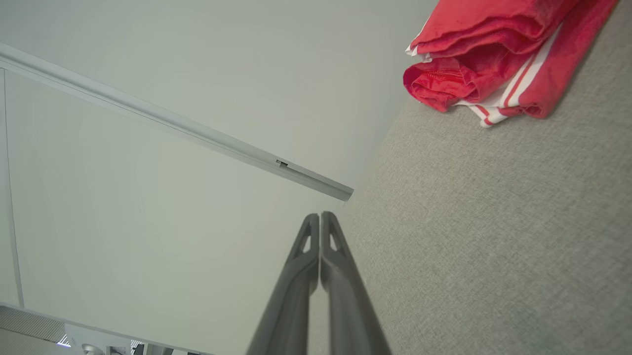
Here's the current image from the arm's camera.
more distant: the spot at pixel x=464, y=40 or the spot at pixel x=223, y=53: spot at pixel x=223, y=53
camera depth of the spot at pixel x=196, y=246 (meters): 0.87
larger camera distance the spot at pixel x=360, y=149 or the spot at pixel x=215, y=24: spot at pixel x=360, y=149
